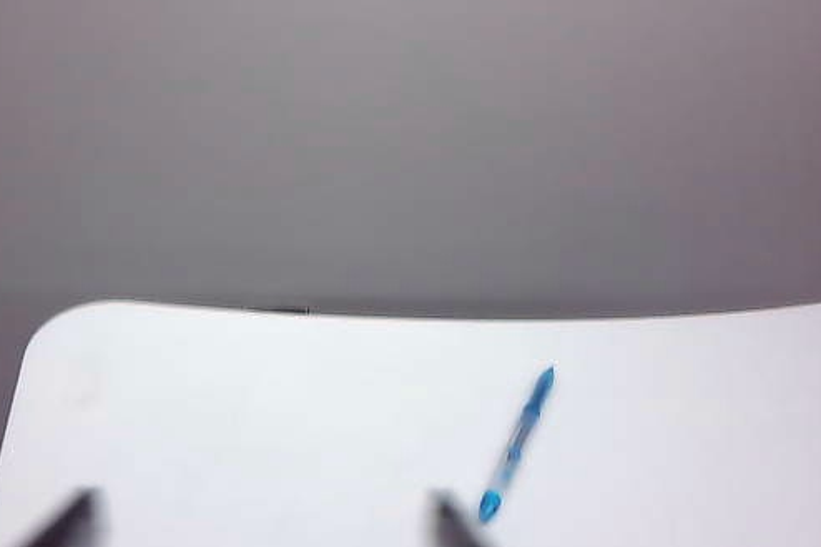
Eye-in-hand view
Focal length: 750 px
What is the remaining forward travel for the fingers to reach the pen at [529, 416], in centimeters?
Approximately 27.9 centimeters.
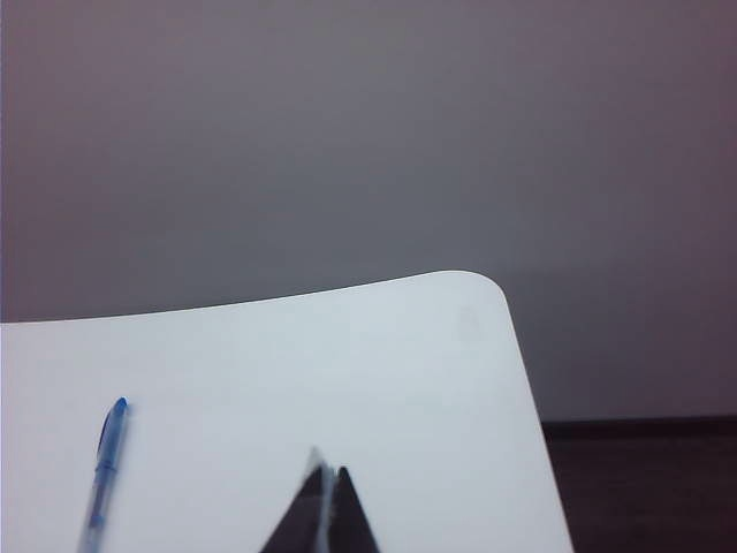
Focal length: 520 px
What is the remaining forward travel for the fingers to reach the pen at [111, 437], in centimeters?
Approximately 19.7 centimeters.
